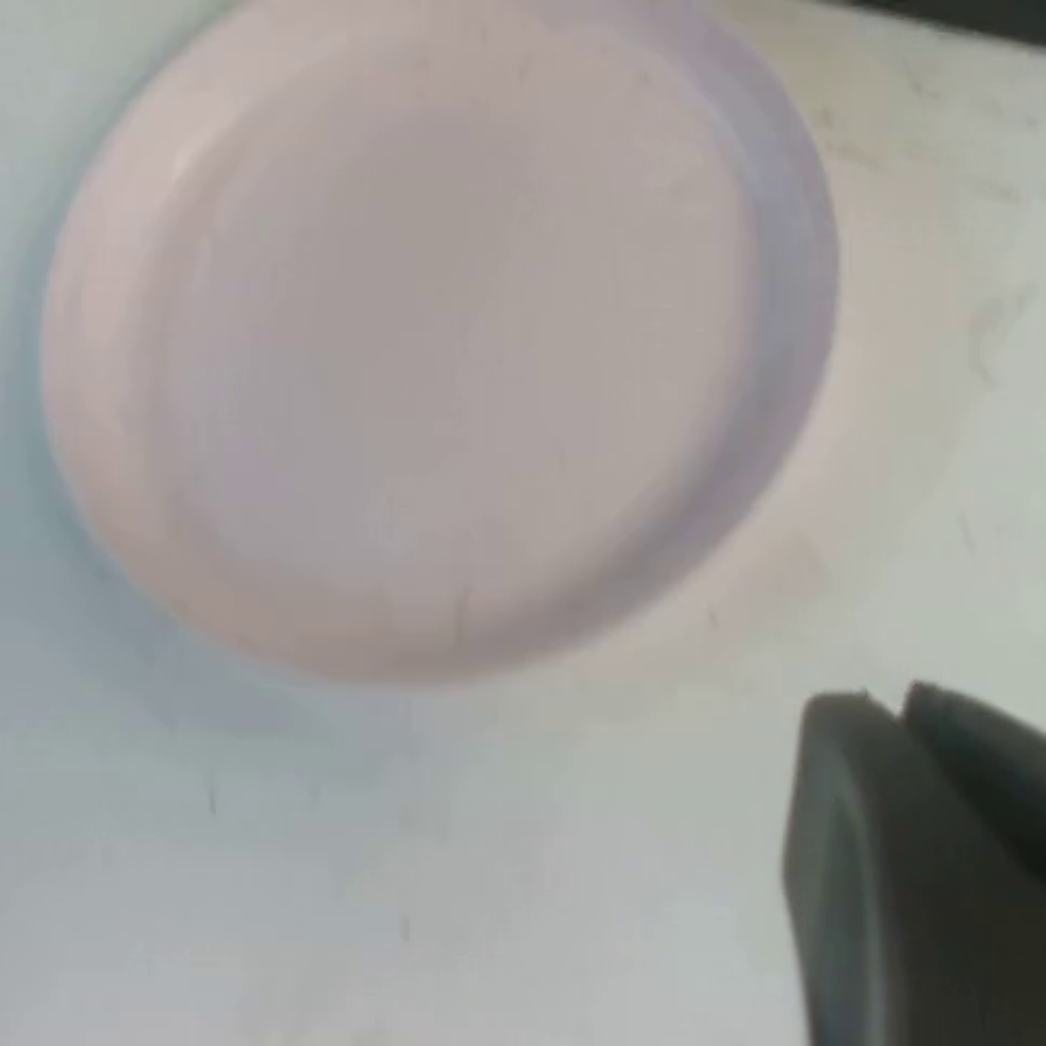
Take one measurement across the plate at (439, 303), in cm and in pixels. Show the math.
Actual size ~ 20.4 cm
Opposite edges: (44, 341), (829, 341)
Apparent size = 829 - 44 = 785 px
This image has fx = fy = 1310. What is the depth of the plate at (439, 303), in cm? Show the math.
Distance = focal length * actual size / apparent size = 1310 * 20.4 / 785 = 34.0 cm
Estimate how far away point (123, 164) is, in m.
0.369
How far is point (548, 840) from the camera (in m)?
0.293
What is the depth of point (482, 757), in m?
0.301
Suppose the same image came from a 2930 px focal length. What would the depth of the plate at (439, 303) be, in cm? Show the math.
Distance = focal length * actual size / apparent size = 2930 * 20.4 / 785 = 76.1 cm
